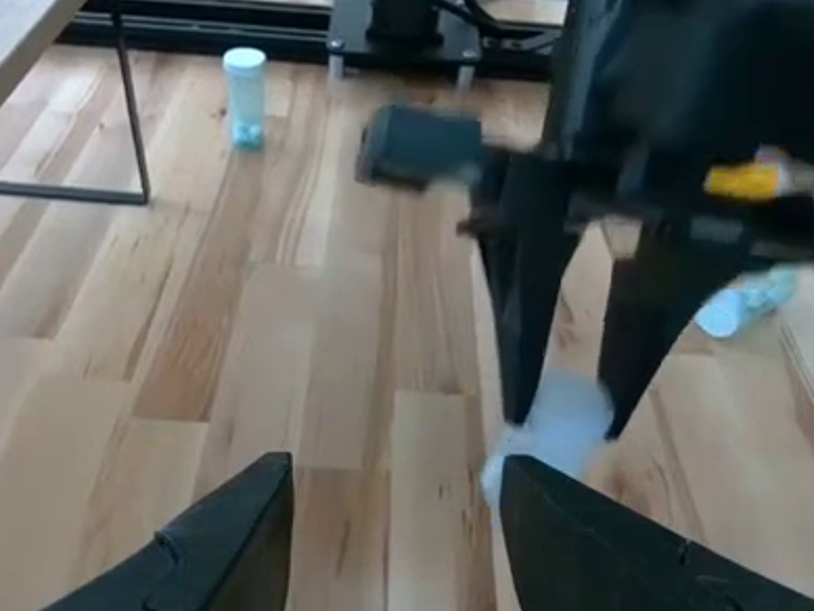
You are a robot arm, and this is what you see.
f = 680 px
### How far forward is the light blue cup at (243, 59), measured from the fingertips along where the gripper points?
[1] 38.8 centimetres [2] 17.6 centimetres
1

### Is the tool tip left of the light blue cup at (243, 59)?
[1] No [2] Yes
1

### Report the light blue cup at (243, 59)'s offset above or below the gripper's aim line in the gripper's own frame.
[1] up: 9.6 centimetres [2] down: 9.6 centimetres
1

